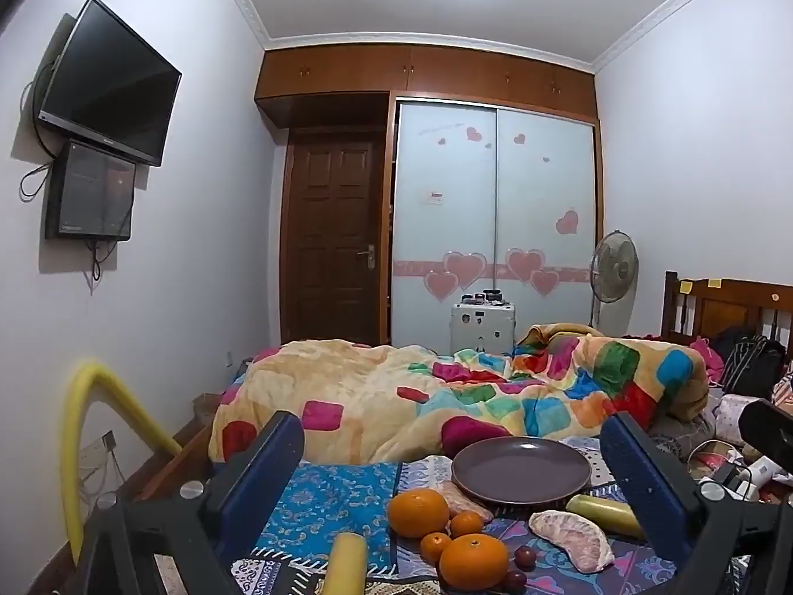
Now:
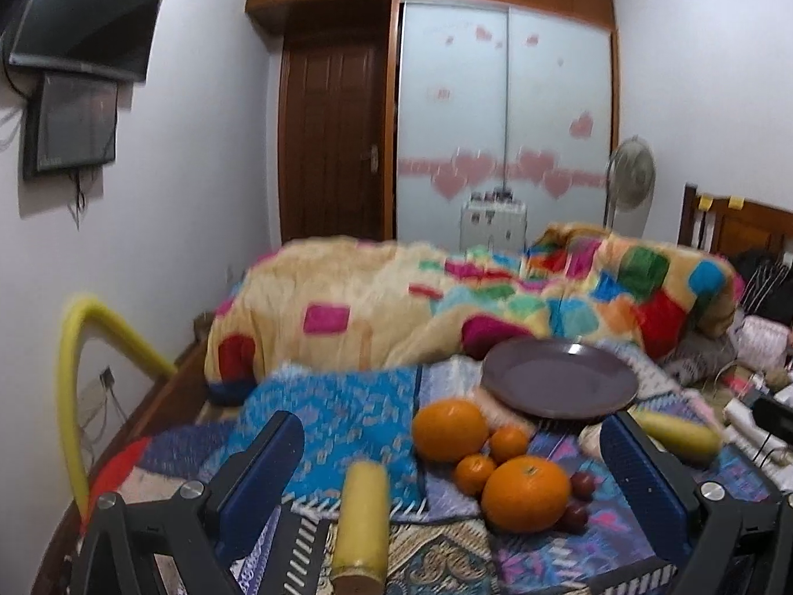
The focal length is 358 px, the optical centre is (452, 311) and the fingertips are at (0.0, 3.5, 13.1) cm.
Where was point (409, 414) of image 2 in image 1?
[388, 500]
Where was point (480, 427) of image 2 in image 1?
[442, 510]
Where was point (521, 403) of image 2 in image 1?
[482, 492]
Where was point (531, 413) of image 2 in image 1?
[490, 501]
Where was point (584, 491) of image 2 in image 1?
[526, 561]
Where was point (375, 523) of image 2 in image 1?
[354, 576]
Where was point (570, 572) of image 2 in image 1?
out of view
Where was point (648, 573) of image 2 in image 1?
out of view
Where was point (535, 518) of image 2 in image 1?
[476, 578]
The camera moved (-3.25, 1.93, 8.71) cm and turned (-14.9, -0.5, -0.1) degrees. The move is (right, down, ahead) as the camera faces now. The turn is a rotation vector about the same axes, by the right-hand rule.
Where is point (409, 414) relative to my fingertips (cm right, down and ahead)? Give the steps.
Match in image 1: (388, 500)
Lens distortion: too large to triangulate
Depth by eye ≈ 37.7 cm
Right of the camera ≈ -4.7 cm
Down from the camera ≈ 11.1 cm
Offset = (right, down, depth) - fingertips = (-4.7, 11.1, 37.7) - (0.0, 3.5, 13.1) = (-4.7, 7.6, 24.6) cm
Would the fingertips close on that exact spot? no
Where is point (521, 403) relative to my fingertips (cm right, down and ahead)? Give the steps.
Match in image 1: (482, 492)
Lens distortion: significant, but it mostly cancels in the depth
With the camera's turn undone = (482, 492) rotated by (14.9, 0.5, 0.1) degrees = (482, 387)
Disparity in x = 482 - 521 = -39 px
Pixels from centre = 482 - 452 = 30 px
Depth = (focal length × move right - pixels from centre × move ahead) / disparity = (358 × (-3.25) - 30 × 8.71) / (-39) = (-1163.5 - 261.3) / (-39) = -1424.8 / (-39) = 36.5 cm
Right of the camera ≈ 7.3 cm
Down from the camera ≈ 9.6 cm
Offset = (right, down, depth) - fingertips = (7.3, 9.6, 36.5) - (0.0, 3.5, 13.1) = (7.3, 6.1, 23.4) cm
Would the fingertips close on that exact spot? no
